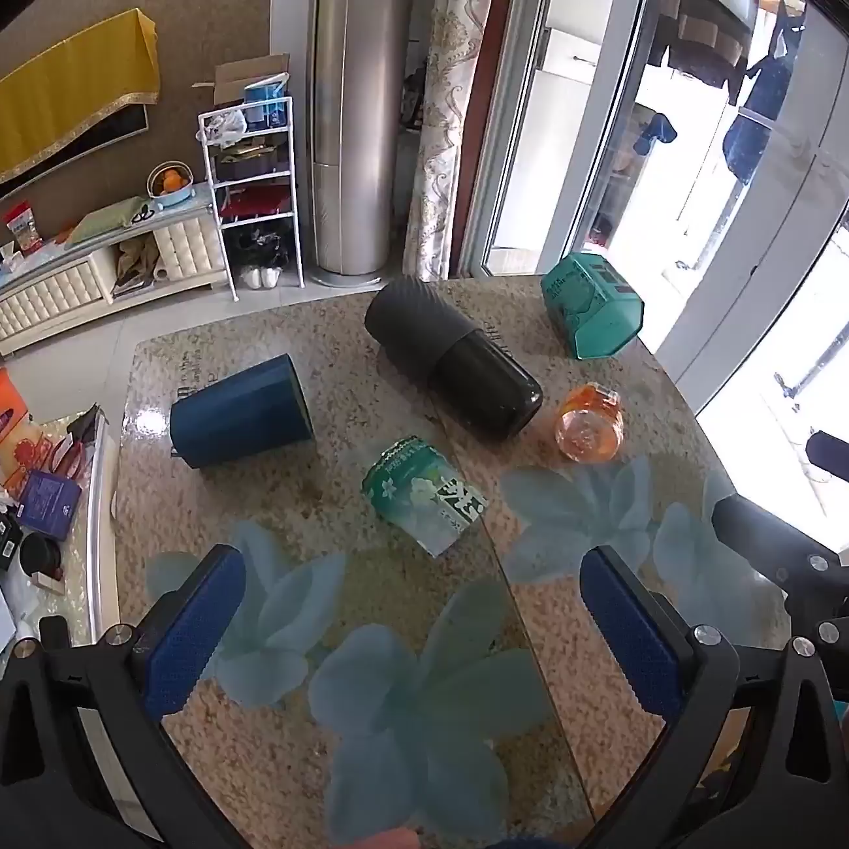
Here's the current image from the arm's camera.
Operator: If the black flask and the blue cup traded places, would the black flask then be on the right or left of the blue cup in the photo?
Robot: left
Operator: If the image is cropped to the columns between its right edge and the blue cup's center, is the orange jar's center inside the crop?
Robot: yes
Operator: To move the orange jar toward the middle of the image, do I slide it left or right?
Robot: left
